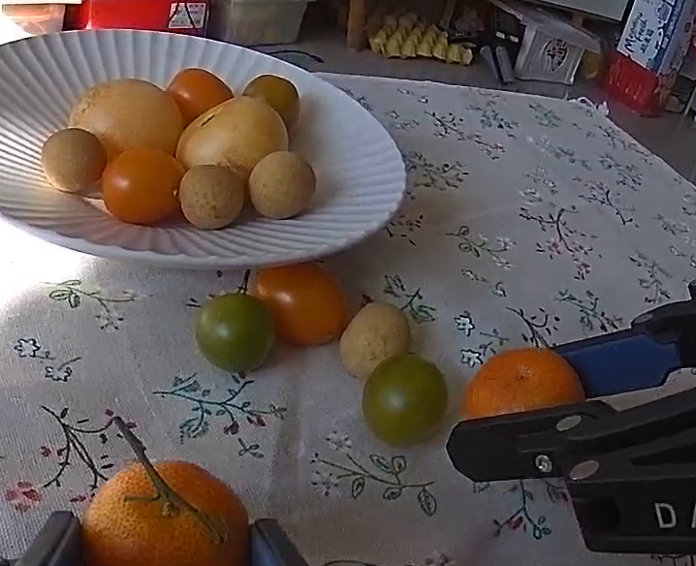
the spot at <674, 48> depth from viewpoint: 5.8 ft
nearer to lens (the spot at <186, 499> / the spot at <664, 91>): the spot at <186, 499>
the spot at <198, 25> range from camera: 4.0 ft
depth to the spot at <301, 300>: 0.8 ft
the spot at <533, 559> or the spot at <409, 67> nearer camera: the spot at <533, 559>
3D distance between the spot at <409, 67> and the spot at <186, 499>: 4.8 ft
